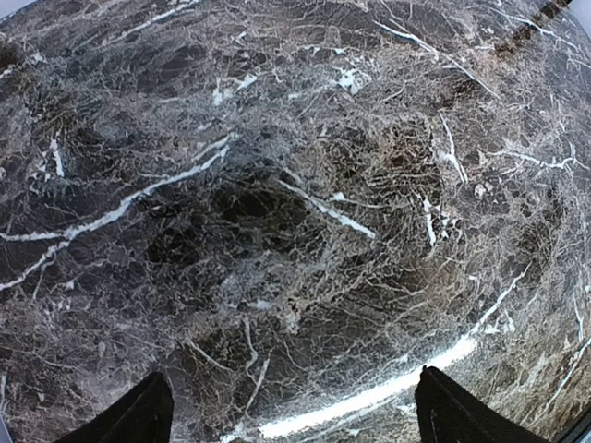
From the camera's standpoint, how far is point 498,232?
0.844 feet

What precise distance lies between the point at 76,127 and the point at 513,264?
424mm

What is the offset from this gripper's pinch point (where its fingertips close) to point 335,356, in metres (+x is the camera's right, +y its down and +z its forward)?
(0.033, 0.045, 0.127)

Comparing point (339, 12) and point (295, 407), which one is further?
point (339, 12)

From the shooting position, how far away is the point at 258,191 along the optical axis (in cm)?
23.4

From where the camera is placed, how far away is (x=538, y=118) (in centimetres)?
29.8

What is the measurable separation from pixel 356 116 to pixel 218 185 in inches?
5.12

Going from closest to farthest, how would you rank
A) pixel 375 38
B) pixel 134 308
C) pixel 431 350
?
pixel 134 308, pixel 431 350, pixel 375 38

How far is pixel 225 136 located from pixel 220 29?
0.383 ft

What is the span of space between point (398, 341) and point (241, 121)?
0.702ft

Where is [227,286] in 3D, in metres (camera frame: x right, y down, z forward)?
(-0.043, 0.045, 0.219)

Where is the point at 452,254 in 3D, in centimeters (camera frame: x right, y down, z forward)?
(14.2, 2.7, 24.6)

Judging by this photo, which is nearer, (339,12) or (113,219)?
(113,219)

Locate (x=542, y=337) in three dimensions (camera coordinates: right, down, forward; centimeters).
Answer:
(27.2, 12.2, 24.6)

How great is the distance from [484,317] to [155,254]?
28.2 cm

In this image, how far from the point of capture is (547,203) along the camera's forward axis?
0.903ft

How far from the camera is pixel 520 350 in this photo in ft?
0.788

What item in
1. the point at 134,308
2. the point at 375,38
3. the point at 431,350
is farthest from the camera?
the point at 375,38

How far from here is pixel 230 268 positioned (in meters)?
0.221

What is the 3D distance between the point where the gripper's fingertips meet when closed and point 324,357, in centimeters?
13.6

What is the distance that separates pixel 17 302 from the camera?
0.191 m

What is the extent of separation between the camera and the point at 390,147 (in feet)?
0.839

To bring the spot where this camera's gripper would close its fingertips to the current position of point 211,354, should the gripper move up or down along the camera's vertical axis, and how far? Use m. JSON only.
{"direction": "down", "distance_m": 0.040}

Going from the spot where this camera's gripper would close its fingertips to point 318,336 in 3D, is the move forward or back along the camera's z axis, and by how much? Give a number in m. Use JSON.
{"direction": "forward", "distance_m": 0.128}

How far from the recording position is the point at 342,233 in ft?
0.776

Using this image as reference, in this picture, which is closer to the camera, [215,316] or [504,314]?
[215,316]

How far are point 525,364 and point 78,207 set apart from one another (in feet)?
1.444
